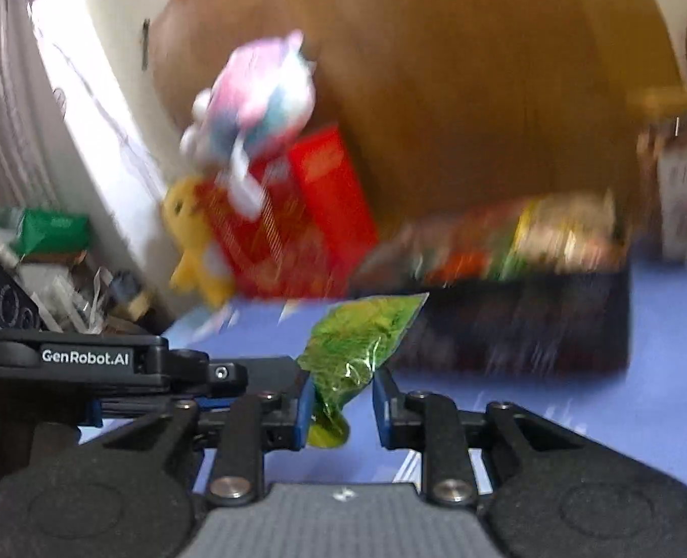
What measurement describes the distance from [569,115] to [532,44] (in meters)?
0.086

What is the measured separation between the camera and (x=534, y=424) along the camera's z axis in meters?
0.076

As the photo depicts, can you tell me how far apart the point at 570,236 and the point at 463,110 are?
8.25 inches

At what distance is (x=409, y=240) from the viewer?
0.359 meters

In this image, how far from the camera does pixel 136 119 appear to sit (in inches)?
26.96

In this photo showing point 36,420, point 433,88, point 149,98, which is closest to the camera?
point 36,420

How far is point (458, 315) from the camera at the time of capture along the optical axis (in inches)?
9.51

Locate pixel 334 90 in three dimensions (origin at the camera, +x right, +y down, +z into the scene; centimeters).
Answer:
(-1.1, -24.6, 44.9)

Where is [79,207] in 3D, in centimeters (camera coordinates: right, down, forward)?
(-63.6, -17.8, 73.8)

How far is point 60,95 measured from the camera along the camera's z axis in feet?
1.832

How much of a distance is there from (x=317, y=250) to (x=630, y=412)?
359mm

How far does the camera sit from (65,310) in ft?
2.295

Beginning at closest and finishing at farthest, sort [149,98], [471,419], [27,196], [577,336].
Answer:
[471,419], [577,336], [149,98], [27,196]

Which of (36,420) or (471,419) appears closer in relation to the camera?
(471,419)

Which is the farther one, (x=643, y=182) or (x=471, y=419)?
(x=643, y=182)

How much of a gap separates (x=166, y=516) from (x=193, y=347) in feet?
1.643

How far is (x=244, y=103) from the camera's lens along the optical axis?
361mm

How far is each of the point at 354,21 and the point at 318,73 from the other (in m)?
0.091

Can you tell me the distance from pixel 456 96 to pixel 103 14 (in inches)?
30.73

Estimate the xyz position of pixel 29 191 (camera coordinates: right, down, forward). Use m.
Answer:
(-0.916, -0.263, 0.795)

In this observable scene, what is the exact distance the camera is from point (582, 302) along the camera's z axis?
187 millimetres

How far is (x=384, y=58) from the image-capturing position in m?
0.389

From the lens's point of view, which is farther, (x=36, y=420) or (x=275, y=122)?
(x=275, y=122)
